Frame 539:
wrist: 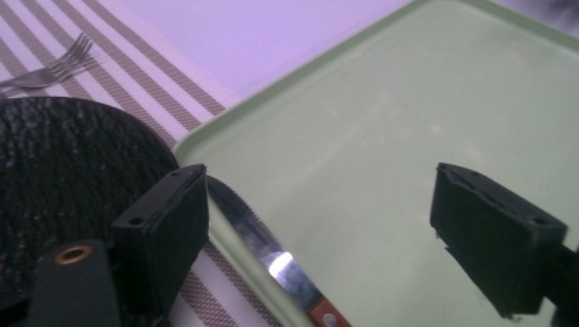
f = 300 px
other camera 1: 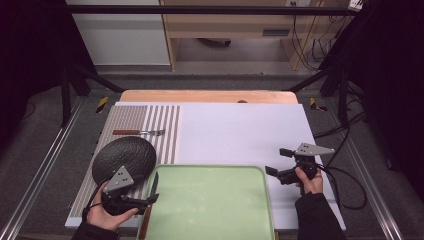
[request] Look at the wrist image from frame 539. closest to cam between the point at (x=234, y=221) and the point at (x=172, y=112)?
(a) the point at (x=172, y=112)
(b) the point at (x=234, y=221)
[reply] (b)
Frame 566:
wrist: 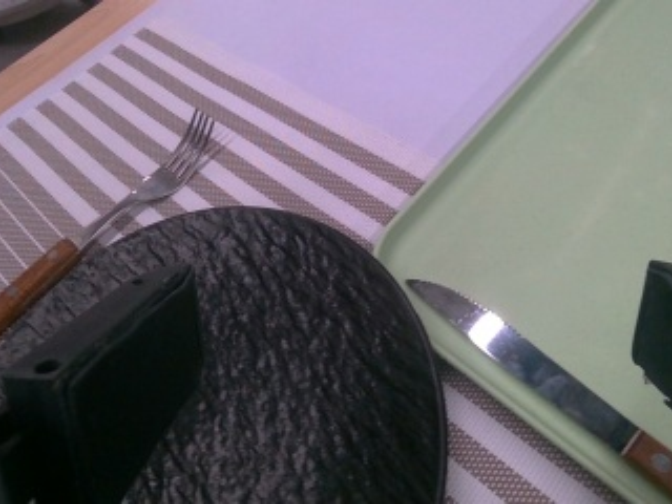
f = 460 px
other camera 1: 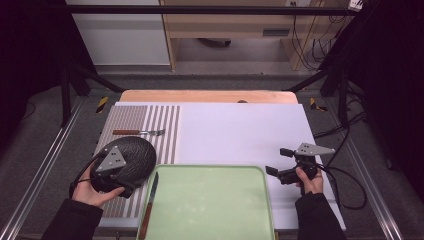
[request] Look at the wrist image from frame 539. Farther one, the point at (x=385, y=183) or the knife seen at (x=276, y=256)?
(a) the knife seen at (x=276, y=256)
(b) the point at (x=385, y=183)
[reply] (b)
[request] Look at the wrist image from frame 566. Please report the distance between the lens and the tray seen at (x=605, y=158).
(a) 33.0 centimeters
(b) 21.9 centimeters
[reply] (b)
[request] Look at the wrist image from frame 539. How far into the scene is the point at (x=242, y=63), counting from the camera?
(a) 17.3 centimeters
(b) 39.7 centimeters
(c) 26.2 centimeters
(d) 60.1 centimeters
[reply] (c)
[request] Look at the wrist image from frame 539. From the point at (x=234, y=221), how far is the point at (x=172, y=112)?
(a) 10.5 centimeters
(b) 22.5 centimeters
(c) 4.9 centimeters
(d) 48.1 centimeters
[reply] (a)
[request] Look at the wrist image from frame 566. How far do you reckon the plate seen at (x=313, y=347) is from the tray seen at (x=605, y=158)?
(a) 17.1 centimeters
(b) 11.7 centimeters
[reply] (a)
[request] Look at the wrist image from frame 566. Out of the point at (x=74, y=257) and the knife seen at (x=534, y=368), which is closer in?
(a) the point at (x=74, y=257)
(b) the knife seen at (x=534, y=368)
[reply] (b)
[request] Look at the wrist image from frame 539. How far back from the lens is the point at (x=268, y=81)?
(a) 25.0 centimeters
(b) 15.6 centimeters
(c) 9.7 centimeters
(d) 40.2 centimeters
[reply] (a)
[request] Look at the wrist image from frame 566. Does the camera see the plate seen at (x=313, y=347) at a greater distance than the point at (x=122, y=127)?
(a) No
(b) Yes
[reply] (a)
